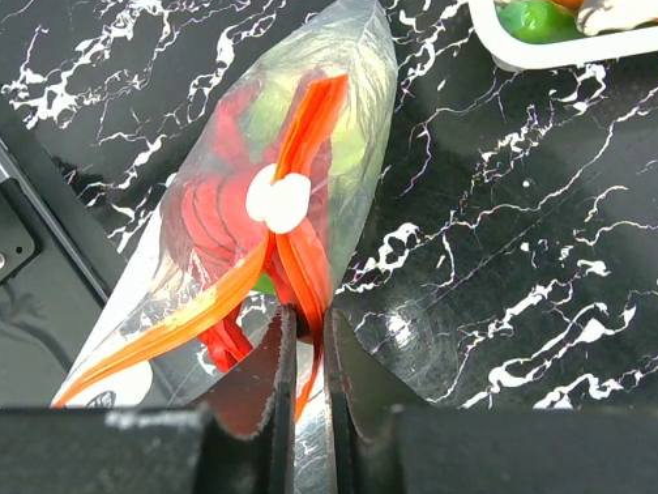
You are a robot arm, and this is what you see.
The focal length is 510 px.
How far off is the surface at (310, 11) from whoever took this picture, in centimeters? A rough figure will do.
42
How far does the surface at (466, 50) lie from the point of view of this shot, in centimeters? A rough figure will do.
41
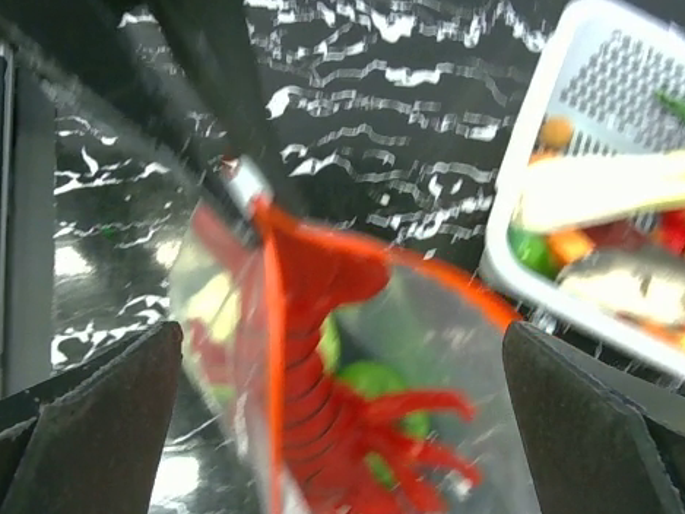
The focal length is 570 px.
How far off is the surface at (636, 469) from whoever took this picture, in centimeters? A rough figure will do.
8
How far does the surface at (520, 393) lie from the point of view of this shot, in centimeters? A rough figure will do.
14
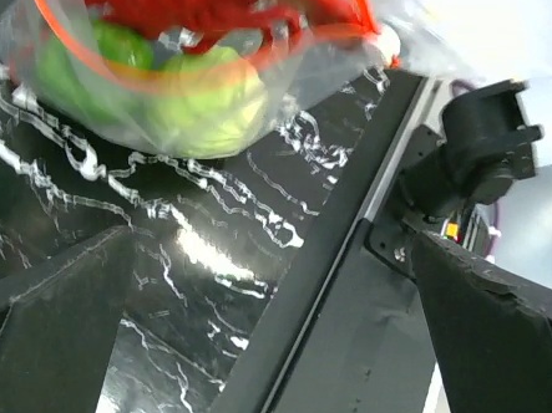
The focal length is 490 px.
How far off is the surface at (420, 260) from whoever took this picture, in centimeters? A rough figure will do.
14
How far does the surface at (348, 392) lie from the point of view of this shot, in centimeters? A rough figure will do.
39
